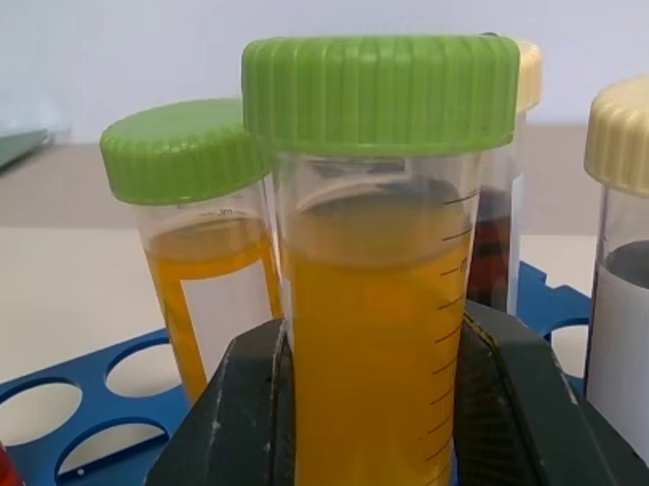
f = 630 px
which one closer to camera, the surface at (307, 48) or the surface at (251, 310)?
the surface at (307, 48)
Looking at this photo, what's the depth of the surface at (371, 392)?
7.8 centimetres
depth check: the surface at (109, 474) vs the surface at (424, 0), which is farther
the surface at (424, 0)
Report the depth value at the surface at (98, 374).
19.1 centimetres
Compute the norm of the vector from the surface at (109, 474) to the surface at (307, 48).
17.4 centimetres
